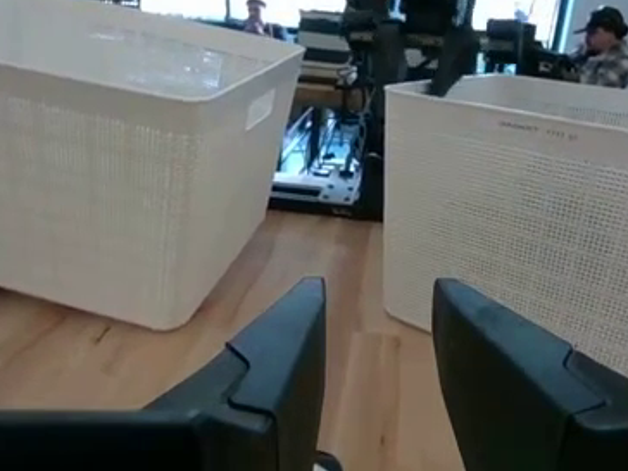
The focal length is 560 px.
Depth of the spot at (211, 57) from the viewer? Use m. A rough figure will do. About 0.65 m.
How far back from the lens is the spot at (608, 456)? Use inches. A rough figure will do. About 2 in.
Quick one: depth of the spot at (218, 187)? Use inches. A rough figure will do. About 19 in.
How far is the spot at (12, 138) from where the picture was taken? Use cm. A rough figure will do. About 42 cm.
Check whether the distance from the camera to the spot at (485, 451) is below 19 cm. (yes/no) Yes.
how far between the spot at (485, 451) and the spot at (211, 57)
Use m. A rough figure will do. About 0.63 m.
